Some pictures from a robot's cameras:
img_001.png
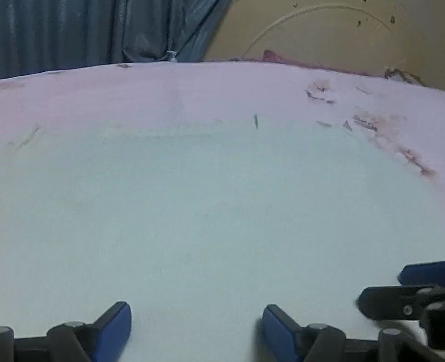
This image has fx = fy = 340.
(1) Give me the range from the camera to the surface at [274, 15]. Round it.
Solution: Approximately 160 centimeters.
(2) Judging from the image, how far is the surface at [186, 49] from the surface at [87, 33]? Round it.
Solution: My estimate is 46 centimeters.
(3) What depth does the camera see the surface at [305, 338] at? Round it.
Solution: It's 10 centimeters away.
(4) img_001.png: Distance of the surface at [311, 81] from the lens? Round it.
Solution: The camera is 56 centimeters from the surface at [311, 81].
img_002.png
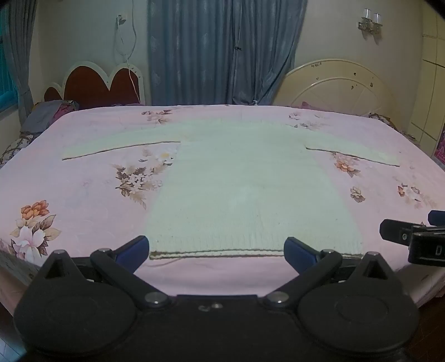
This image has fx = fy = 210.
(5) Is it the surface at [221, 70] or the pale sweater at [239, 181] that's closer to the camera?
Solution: Should be the pale sweater at [239, 181].
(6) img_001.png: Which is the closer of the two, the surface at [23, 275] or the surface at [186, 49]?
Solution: The closer one is the surface at [23, 275].
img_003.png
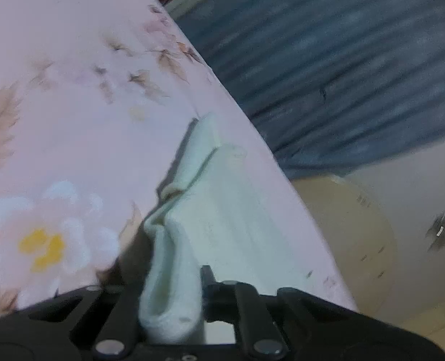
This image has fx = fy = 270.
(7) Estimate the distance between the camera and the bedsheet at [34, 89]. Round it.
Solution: I'd estimate 11 centimeters.
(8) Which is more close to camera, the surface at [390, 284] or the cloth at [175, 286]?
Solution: The cloth at [175, 286] is closer.
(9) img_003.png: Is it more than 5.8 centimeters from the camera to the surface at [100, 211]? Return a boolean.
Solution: true
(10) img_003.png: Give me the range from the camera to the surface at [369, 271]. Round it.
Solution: Estimated at 190 centimeters.
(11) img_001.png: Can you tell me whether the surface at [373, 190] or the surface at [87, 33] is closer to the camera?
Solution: Pretty sure it's the surface at [373, 190].
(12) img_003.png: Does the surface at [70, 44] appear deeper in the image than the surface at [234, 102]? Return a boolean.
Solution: false
